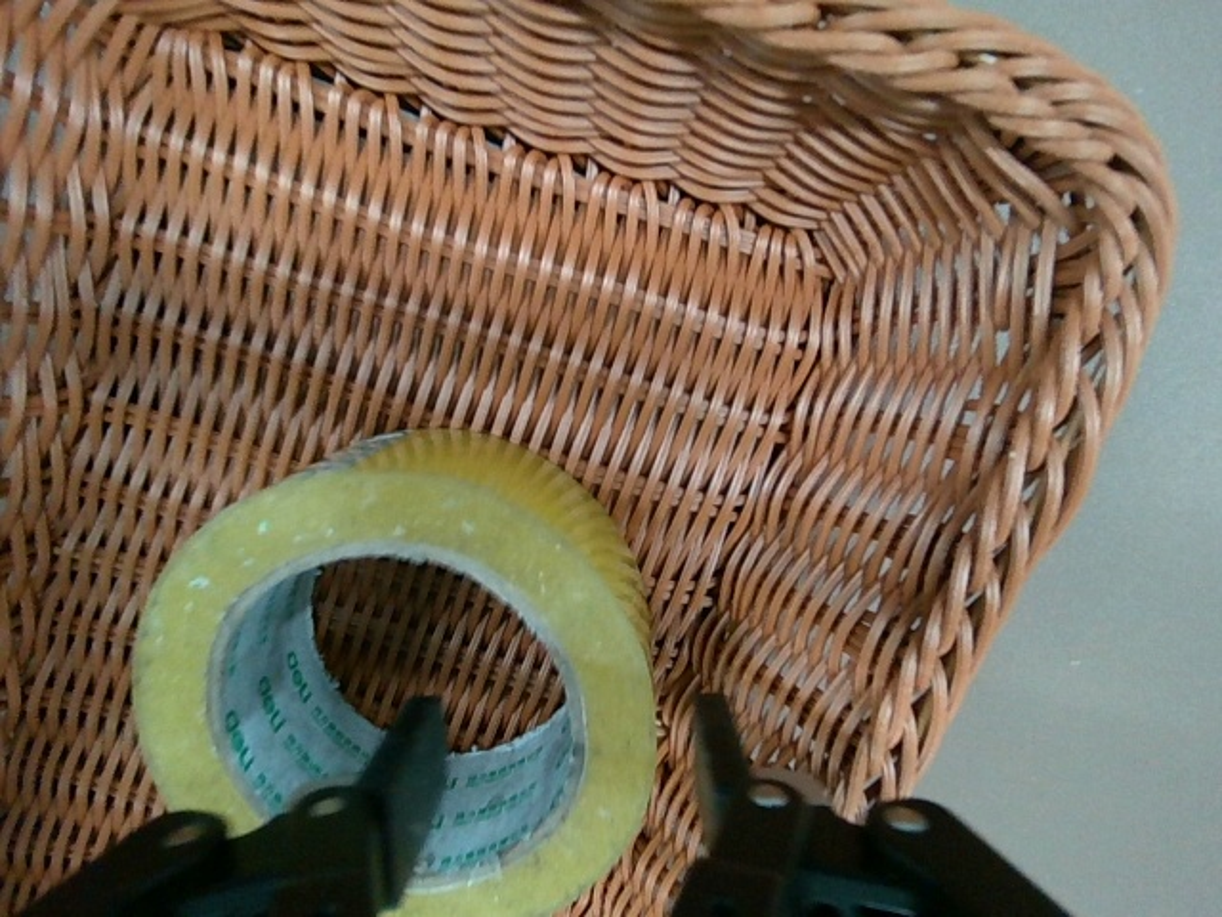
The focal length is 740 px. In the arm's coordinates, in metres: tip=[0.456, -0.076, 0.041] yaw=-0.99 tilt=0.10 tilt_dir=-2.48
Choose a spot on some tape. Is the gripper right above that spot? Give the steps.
Tape: pixel (243, 717)
Going straight down, the gripper lands at: (567, 730)
Offset right in the image ≈ -0.071 m
Offset up in the image ≈ 0.005 m
Image right, in the arm's axes = (cos(yaw), sin(yaw)) = (cos(-0.99), sin(-0.99)) = (0.549, -0.836)
Image up, in the arm's axes = (-sin(yaw), cos(yaw)) = (0.836, 0.549)
Move = offset right × image right + offset up × image up = -0.071 × (0.549, -0.836) + 0.005 × (0.836, 0.549) = (-0.035, 0.062) m
New position = tip + move = (0.456, -0.076) + (-0.035, 0.062) = (0.421, -0.014) m
Length of the move = √((-0.035)² + 0.062²) = 0.071 m
Lined up (within 0.02 m)? 0.071 ≥ 0.02, so no
